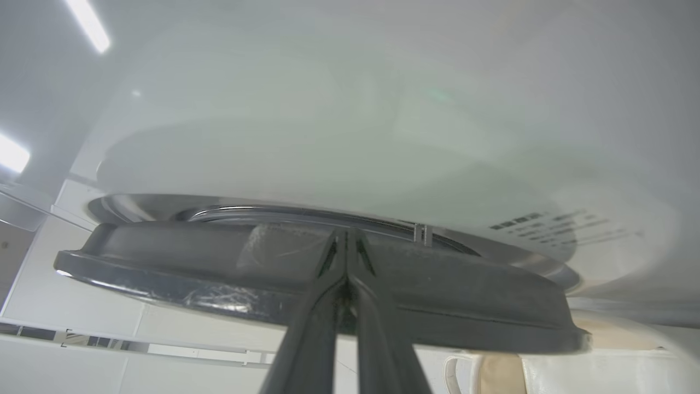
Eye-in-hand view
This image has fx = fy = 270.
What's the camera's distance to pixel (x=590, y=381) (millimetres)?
358 mm
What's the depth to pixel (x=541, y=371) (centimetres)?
39.8 cm
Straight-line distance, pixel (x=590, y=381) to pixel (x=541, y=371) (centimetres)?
6.2 cm
